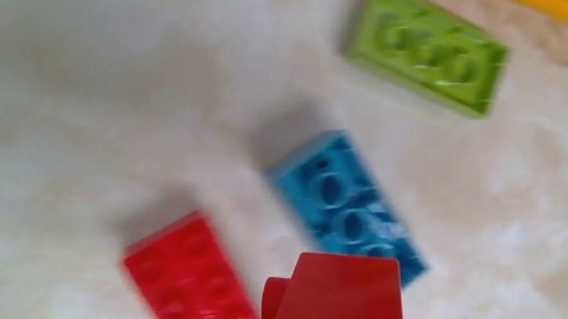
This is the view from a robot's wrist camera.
the lime green brick located at 409,41 real width:
0.03m
distance the lime green brick located at 409,41 to the blue brick located at 324,181:
0.07m
